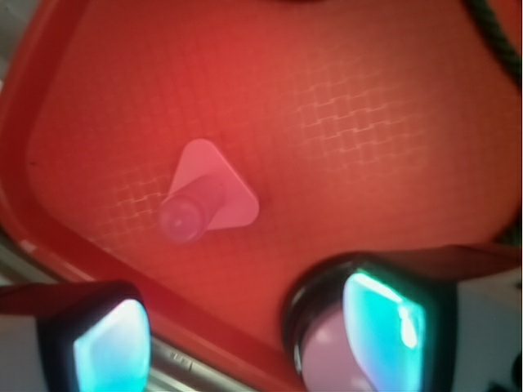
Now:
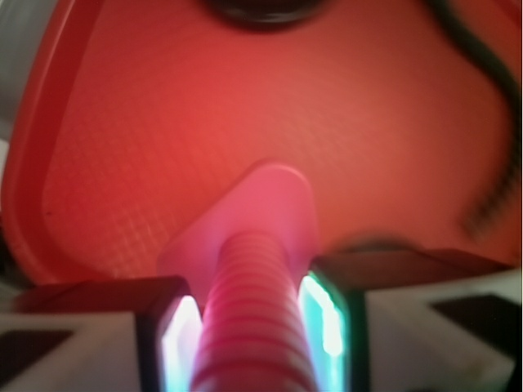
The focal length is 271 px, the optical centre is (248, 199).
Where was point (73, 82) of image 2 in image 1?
[76, 28]
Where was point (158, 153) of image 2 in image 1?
[152, 116]
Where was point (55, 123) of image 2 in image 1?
[50, 69]
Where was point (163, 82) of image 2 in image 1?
[168, 39]
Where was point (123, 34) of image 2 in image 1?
out of view
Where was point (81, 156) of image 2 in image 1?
[72, 108]
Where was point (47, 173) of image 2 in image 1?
[37, 121]
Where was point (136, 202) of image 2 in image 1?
[122, 166]
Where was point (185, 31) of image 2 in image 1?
out of view
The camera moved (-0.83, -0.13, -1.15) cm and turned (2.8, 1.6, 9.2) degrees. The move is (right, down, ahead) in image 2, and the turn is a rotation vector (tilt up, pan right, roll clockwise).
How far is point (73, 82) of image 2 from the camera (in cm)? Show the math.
In image 1: (76, 28)
Lens distortion: too large to triangulate
Estimated depth ≈ 13.6 cm
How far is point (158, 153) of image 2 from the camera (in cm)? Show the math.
In image 1: (152, 116)
Lens distortion: small
Without the rotation = (152, 116) rotated by (-2.8, -1.6, -9.2) degrees = (134, 146)
Shift in x = 134 - 158 = -24 px
Pixels from centre = 134 - 248 = -114 px
Depth = (focal length · move right - pixels from centre · move ahead) / shift = (271 · (-0.83) - (-114) · (-1.15)) / (-24) = (-224.93 - 131.1) / (-24) = -356.03 / (-24) = 14.8 cm
